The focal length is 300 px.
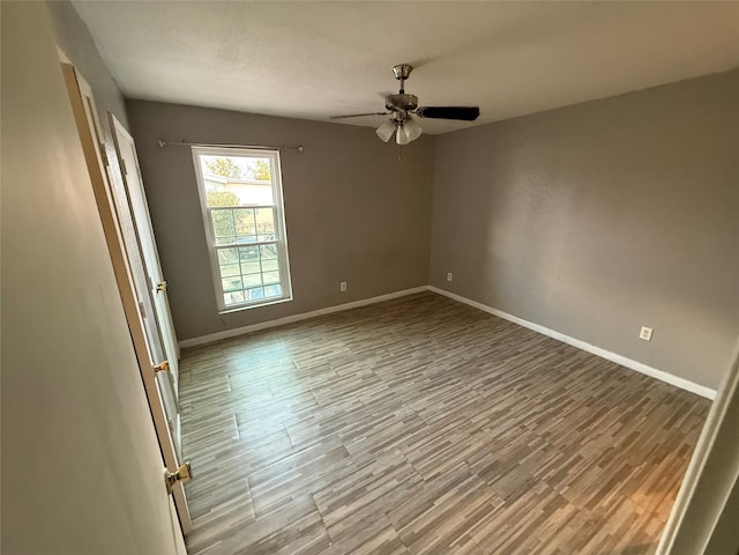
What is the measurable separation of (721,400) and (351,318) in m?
3.50

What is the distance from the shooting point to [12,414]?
1.01 feet

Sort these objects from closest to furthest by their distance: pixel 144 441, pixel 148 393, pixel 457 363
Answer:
1. pixel 144 441
2. pixel 148 393
3. pixel 457 363

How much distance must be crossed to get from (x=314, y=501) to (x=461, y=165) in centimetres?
394

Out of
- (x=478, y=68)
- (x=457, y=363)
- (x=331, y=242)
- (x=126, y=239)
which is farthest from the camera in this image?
(x=331, y=242)

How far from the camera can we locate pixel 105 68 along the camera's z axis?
180cm

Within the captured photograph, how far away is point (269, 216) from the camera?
338 cm

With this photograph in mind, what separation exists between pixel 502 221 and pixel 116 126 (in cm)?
366

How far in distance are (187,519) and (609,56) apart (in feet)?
11.3

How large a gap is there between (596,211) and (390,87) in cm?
222

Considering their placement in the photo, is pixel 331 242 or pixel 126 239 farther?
pixel 331 242

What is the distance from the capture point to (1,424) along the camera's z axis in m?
0.29

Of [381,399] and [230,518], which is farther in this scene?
[381,399]

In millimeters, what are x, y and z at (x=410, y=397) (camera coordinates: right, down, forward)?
(330, 961, 2381)

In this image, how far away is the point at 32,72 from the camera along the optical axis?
485 mm

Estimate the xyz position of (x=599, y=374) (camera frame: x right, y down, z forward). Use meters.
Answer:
(2.07, 0.87, 2.67)

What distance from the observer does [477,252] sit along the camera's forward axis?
4031 millimetres

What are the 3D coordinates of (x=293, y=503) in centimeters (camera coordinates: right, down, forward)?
(-41, 121, 159)

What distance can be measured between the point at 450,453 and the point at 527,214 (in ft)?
8.82

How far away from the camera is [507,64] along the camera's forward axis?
187 cm

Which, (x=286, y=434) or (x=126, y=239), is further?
(x=286, y=434)

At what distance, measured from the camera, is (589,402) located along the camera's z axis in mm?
2303

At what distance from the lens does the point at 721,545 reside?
416 mm
